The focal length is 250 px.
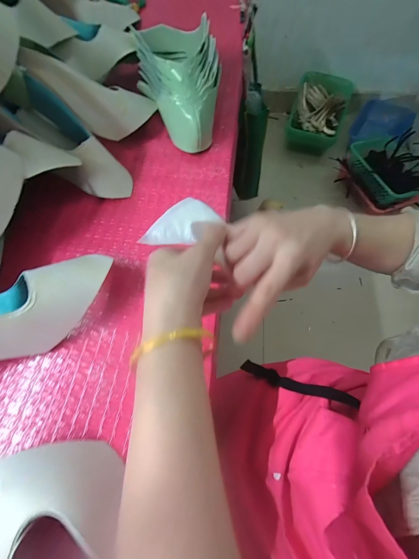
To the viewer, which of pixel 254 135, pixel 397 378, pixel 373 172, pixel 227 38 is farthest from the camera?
pixel 373 172

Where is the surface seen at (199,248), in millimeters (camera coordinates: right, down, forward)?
(-8, -23, 188)

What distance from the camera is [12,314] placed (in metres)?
0.27

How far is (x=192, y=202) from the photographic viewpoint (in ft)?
1.33

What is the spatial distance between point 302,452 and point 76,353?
12.30 inches

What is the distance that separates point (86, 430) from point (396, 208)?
1507mm

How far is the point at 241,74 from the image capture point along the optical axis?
60.5 centimetres

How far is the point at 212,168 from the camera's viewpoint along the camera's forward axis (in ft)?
1.44

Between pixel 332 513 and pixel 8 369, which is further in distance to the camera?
pixel 8 369

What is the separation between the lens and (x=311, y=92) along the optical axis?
1530 mm

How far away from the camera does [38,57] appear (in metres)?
0.35

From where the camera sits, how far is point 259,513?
0.33 m

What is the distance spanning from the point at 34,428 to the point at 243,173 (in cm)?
109.6

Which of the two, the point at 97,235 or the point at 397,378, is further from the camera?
the point at 97,235

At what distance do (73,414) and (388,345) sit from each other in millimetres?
397

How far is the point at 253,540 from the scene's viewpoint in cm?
32.3

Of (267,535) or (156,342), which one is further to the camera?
(267,535)

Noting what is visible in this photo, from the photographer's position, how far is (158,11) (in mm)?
802

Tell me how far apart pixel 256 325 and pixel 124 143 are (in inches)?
16.88

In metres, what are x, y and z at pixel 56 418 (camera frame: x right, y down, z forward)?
(-0.177, 0.160, 0.292)

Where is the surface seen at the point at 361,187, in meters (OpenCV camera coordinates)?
(0.744, -0.448, 1.239)

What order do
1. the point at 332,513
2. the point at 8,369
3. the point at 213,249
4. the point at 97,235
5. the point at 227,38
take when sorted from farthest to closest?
the point at 227,38
the point at 97,235
the point at 8,369
the point at 332,513
the point at 213,249

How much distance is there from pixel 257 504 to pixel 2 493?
0.29m
